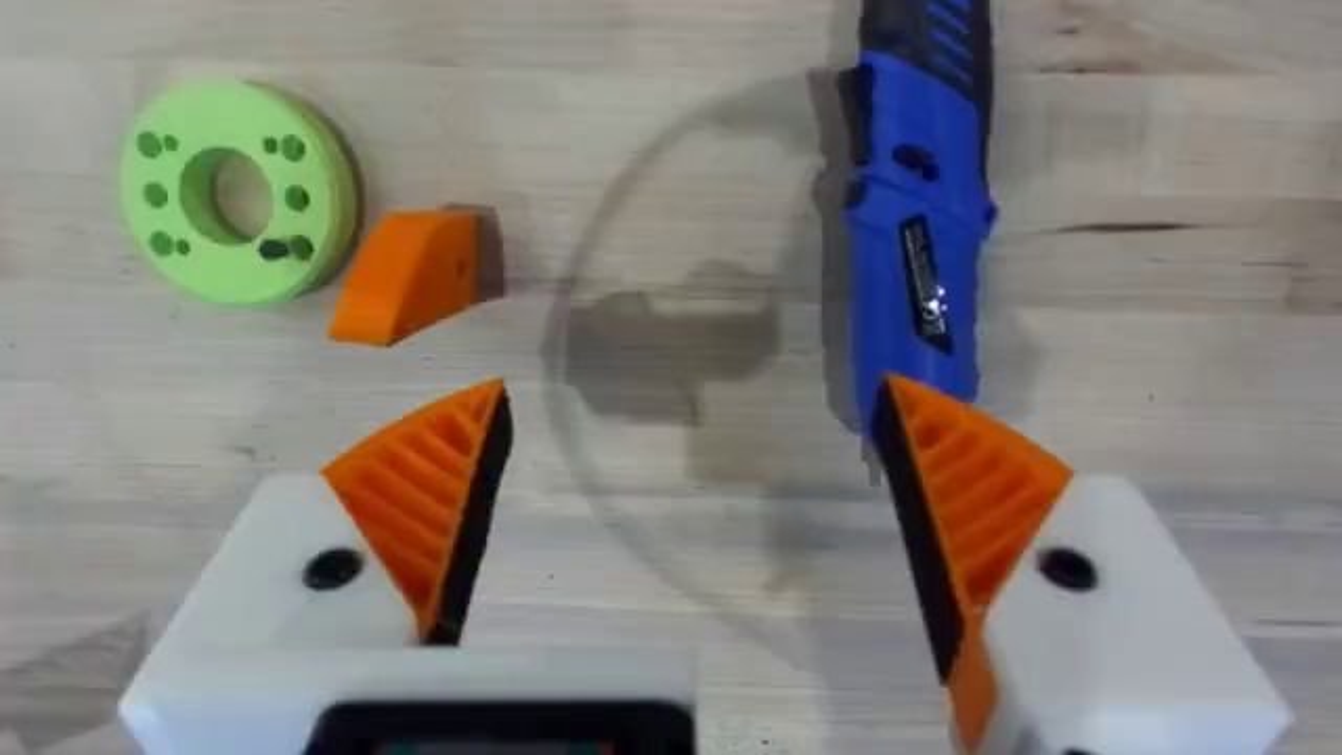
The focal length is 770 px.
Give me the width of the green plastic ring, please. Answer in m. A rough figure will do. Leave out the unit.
0.09

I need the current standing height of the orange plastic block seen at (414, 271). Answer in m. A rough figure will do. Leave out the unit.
0.09

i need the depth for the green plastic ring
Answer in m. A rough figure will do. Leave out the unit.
0.30

